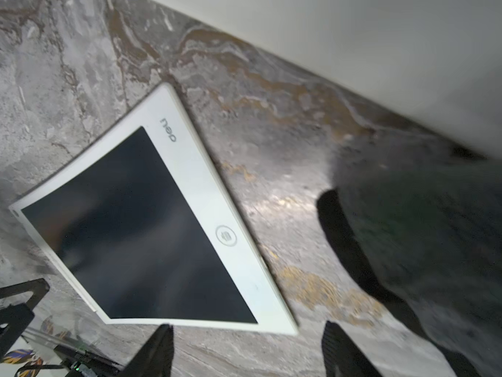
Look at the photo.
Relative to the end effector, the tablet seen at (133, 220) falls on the left.
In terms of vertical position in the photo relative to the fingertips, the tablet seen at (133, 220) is further up.
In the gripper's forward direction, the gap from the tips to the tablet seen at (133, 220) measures 0.088 meters.
